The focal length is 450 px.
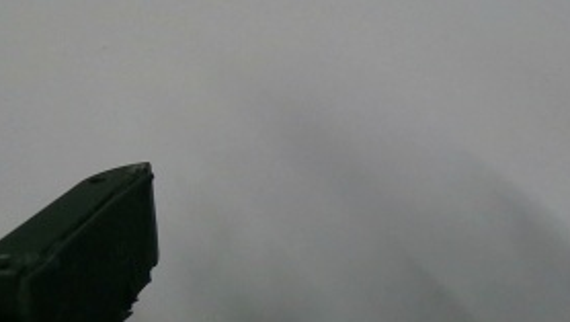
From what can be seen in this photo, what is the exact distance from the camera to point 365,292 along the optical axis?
12.5 centimetres

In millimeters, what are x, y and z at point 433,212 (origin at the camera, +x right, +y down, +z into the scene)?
(46, 16, 136)

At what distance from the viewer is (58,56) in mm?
183

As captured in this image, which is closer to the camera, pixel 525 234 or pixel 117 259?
pixel 117 259

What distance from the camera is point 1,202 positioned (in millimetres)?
149

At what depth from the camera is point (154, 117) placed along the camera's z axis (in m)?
0.163

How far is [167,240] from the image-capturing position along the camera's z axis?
0.138m

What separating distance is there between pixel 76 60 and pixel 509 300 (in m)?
0.175

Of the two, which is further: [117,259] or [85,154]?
[85,154]

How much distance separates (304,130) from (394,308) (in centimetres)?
6.6

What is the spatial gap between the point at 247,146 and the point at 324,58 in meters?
0.049

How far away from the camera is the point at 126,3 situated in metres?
0.198

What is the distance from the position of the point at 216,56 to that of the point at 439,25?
3.66 inches

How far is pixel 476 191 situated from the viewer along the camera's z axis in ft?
0.453

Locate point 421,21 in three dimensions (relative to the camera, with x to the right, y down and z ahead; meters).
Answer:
(0.058, -0.059, 0.181)

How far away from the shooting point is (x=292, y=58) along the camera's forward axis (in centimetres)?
17.4

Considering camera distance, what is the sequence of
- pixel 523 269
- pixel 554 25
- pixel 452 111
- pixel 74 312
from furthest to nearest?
pixel 554 25
pixel 452 111
pixel 523 269
pixel 74 312

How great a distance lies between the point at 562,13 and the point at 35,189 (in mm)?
215

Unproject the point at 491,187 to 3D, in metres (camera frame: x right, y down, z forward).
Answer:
(0.067, 0.009, 0.138)

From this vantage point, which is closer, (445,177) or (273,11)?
(445,177)

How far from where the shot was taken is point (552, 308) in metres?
0.118

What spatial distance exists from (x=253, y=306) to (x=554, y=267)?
0.087m

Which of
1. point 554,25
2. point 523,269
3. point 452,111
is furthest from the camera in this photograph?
point 554,25
